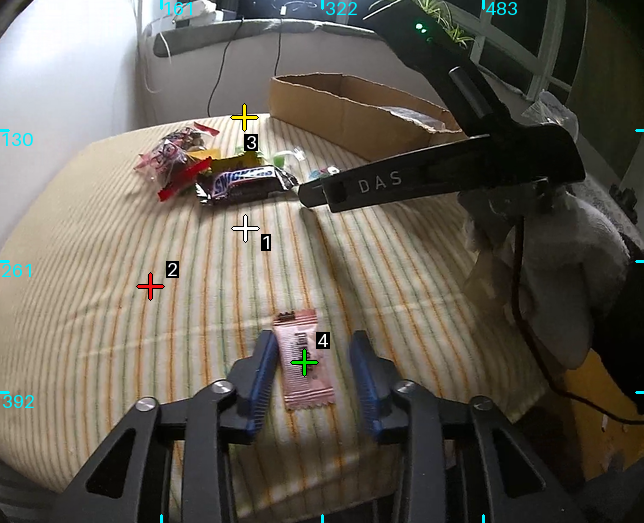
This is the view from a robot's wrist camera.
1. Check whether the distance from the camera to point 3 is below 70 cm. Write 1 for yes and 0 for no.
1
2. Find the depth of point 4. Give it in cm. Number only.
11.3
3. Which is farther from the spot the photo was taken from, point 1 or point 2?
point 1
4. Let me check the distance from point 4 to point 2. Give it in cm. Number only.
10.0
